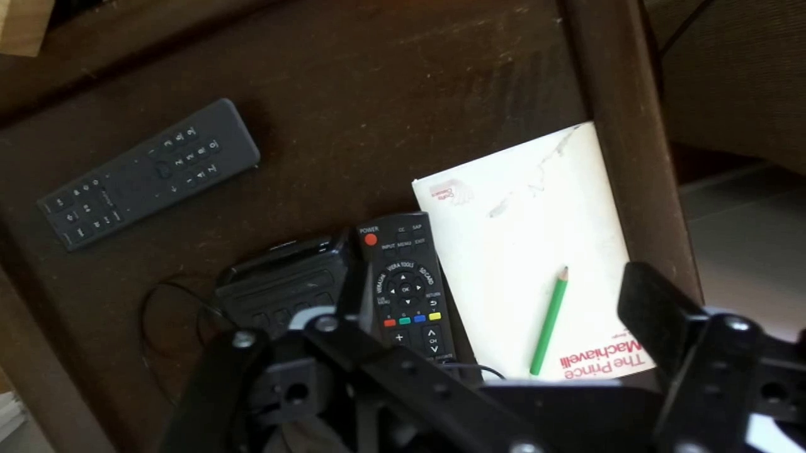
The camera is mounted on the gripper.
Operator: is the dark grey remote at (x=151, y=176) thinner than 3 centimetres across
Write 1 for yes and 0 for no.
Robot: 0
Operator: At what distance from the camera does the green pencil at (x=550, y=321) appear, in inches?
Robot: The green pencil at (x=550, y=321) sits about 12.9 inches away.
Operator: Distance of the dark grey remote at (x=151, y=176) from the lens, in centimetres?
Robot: Its depth is about 30.9 centimetres.
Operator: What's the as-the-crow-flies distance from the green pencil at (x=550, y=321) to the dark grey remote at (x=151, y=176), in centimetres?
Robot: That's roughly 29.1 centimetres.
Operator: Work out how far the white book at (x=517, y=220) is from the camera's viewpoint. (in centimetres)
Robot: Approximately 31.7 centimetres.
